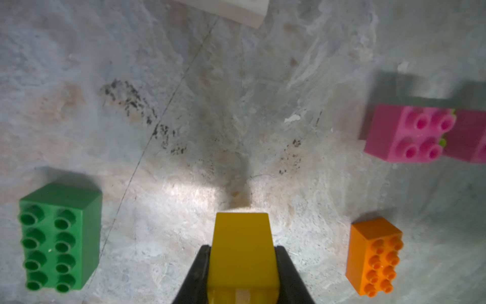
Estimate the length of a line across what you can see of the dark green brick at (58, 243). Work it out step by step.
Real span ≈ 6.7 cm
Edge pixels: (56, 289), (61, 184)
Span in the image = sqrt((61 - 56)^2 + (289 - 184)^2) = 105 px
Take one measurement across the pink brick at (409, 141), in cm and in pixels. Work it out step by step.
Real span ≈ 3.3 cm
Edge pixels: (408, 162), (411, 106)
Span in the image = sqrt((411 - 408)^2 + (162 - 106)^2) = 56 px
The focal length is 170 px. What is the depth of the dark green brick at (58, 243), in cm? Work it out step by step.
Distance from the camera = focal length * real span / span in the image = 170 * 6.7 / 105 = 10.8 cm
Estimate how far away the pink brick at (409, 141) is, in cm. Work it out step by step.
Distance from the camera = focal length * real span / span in the image = 170 * 3.3 / 56 = 10.0 cm
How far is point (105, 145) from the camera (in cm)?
11.3
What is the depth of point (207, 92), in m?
0.11
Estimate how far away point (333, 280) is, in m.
0.18
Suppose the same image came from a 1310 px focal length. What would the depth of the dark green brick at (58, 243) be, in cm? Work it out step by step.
Distance from the camera = focal length * real span / span in the image = 1310 * 6.7 / 105 = 83.6 cm
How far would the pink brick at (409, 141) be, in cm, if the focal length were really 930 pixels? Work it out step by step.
Distance from the camera = focal length * real span / span in the image = 930 * 3.3 / 56 = 54.8 cm
